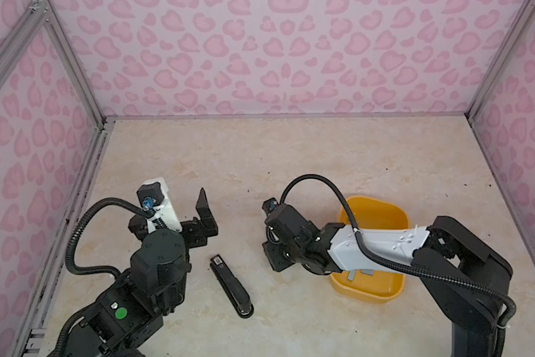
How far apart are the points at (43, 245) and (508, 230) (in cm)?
117.7
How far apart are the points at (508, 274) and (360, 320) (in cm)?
40.5
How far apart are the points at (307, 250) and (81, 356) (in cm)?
38.2
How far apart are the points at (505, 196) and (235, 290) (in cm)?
79.7
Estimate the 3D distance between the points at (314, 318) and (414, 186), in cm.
46.1
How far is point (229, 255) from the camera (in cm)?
94.5
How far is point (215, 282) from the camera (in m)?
0.89
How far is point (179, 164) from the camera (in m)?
1.12
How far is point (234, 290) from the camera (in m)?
0.87
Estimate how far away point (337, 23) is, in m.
1.03
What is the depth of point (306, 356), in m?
0.80
